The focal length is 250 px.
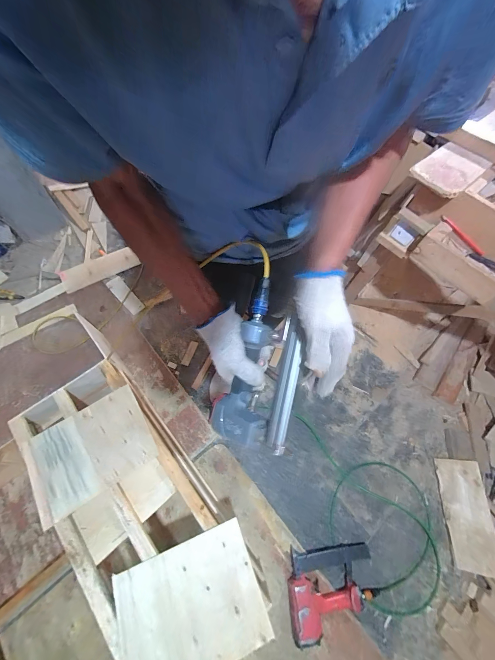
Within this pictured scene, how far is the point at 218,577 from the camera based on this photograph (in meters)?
0.645

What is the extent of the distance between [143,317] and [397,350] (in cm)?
131.7

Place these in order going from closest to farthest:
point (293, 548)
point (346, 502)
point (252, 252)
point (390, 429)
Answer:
point (252, 252) → point (293, 548) → point (346, 502) → point (390, 429)

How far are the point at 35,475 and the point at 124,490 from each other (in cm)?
27.3

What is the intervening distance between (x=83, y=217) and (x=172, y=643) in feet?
6.031

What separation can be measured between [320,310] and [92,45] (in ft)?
0.929

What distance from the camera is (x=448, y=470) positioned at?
3.388ft

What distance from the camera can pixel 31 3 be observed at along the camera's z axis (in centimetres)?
14.5

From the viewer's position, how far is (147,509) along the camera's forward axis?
729 mm

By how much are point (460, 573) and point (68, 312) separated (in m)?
1.965

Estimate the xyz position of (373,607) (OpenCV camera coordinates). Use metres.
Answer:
(0.427, 0.938, 0.856)

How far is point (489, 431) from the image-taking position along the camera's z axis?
3.578 ft

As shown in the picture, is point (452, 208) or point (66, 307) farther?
point (66, 307)

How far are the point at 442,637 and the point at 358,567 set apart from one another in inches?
11.41

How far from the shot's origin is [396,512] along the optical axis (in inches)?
38.98

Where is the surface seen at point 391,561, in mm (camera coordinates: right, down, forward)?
(521, 836, 913)

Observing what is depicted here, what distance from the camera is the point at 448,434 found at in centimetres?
110.7

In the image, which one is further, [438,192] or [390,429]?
[390,429]

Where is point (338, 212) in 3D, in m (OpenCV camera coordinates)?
(0.124, -0.161, 0.346)

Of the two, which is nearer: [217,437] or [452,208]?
[452,208]

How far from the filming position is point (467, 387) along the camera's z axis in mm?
1191

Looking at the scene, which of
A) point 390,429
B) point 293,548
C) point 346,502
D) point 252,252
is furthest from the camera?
point 390,429

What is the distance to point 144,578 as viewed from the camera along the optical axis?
25.08 inches
